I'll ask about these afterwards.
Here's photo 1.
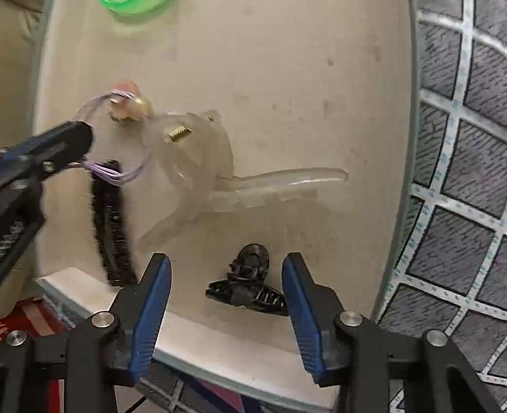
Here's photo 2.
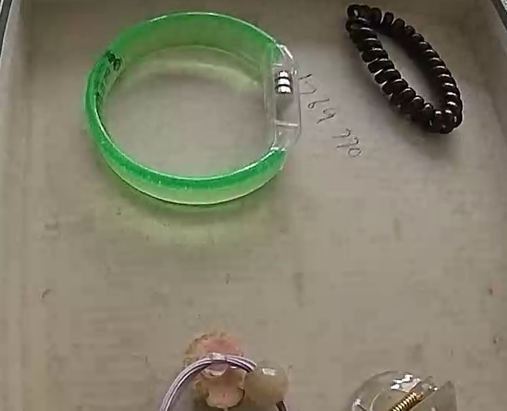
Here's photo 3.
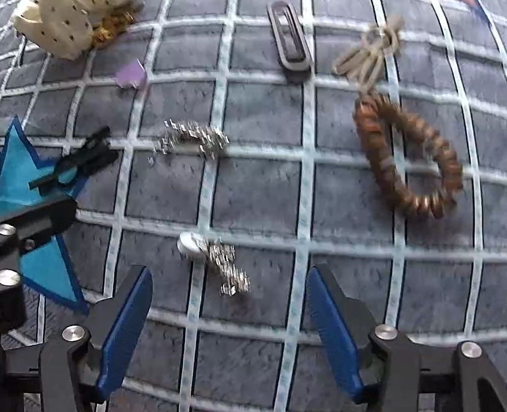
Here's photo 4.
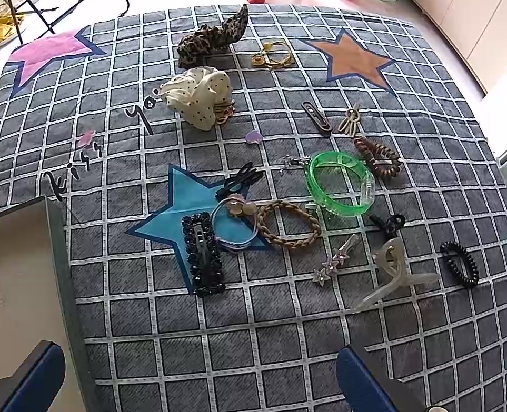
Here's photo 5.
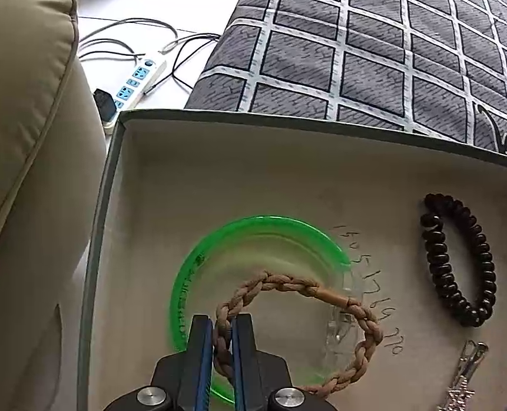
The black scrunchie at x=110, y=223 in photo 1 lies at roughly 0.166 meters from the camera.
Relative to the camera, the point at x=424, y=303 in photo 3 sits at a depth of 0.120 meters.
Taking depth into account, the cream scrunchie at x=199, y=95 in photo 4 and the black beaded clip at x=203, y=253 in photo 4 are 0.163 meters apart.
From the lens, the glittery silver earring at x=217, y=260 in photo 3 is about 0.131 meters away.
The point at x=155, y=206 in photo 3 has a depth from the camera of 0.139 meters.
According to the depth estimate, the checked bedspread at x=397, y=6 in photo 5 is 0.211 meters from the camera.
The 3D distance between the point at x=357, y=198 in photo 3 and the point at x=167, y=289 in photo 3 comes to 0.091 meters.
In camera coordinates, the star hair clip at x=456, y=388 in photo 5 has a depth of 0.140 meters.
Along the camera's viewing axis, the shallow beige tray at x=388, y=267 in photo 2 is 0.163 meters out.
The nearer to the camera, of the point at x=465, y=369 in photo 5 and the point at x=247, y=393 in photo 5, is the point at x=247, y=393 in photo 5.
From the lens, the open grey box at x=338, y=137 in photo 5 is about 0.140 meters away.
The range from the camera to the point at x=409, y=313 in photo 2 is 0.159 meters.
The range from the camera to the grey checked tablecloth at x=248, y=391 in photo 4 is 0.248 meters.
